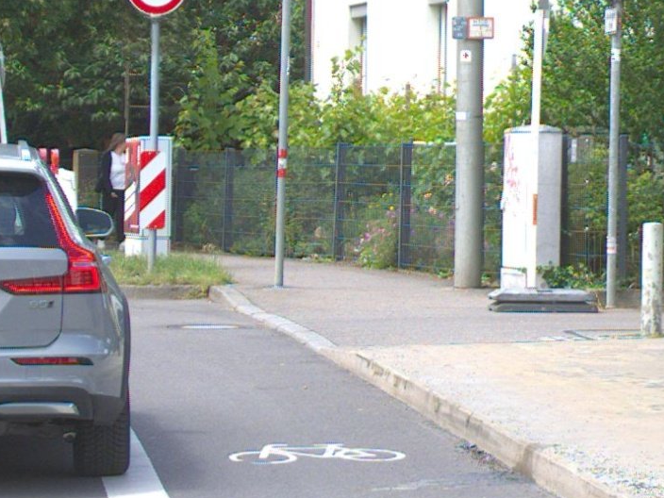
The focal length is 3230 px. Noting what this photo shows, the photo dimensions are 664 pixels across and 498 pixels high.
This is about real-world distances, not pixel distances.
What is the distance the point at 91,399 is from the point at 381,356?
7465mm

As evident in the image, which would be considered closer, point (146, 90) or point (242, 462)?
point (242, 462)

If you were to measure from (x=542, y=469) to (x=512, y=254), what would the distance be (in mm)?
16890

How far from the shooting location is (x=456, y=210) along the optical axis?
1324 inches

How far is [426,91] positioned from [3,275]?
31.0 meters

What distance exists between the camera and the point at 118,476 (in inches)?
534

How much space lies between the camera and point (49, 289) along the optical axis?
12822 millimetres

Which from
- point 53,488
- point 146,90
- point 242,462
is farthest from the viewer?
point 146,90

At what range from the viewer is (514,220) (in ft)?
99.8

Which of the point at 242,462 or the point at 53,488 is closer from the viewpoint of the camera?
the point at 53,488

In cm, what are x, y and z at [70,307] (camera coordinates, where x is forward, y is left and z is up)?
(1287, 104, -23)

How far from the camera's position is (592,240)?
28.4 metres

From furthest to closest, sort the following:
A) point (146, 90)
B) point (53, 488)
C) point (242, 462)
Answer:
1. point (146, 90)
2. point (242, 462)
3. point (53, 488)

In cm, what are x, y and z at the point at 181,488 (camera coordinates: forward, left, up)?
(1314, 61, -96)

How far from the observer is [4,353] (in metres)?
12.8

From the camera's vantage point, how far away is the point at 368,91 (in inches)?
1867

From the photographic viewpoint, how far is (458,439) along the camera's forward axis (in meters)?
15.4

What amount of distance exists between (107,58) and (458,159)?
1450cm

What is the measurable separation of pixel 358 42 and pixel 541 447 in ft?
111

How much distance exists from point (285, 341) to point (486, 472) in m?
8.68

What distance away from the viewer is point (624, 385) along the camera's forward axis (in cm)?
1682

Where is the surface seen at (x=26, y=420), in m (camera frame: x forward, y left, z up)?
(12.87, 1.21, -0.68)
